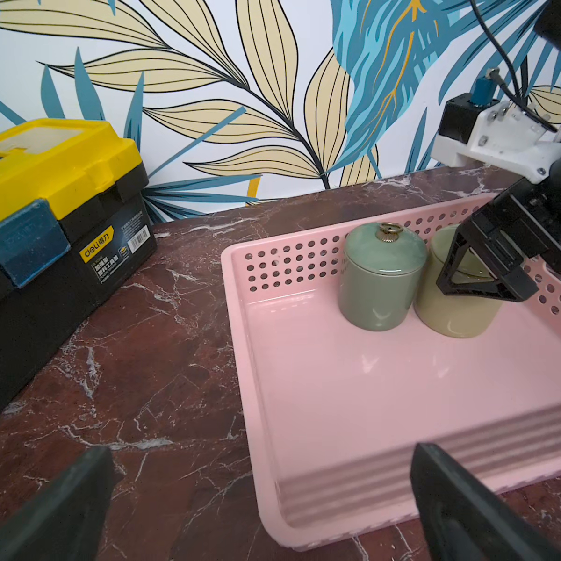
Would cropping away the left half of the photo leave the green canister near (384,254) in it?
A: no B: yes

B: yes

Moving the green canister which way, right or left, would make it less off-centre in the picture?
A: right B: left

B: left

